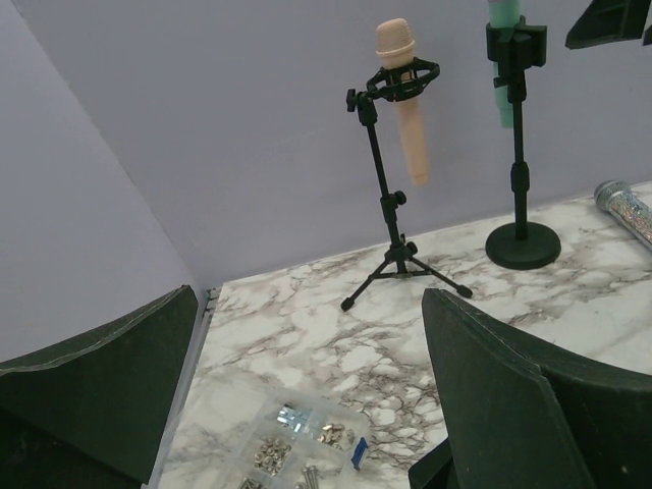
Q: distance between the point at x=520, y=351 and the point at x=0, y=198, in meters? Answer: 0.541
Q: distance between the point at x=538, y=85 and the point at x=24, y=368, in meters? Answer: 0.701
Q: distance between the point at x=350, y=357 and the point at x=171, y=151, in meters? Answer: 0.439
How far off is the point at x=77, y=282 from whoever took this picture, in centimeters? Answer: 51.0
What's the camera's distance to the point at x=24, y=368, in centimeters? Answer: 7.6
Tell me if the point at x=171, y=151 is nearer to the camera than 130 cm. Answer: Yes
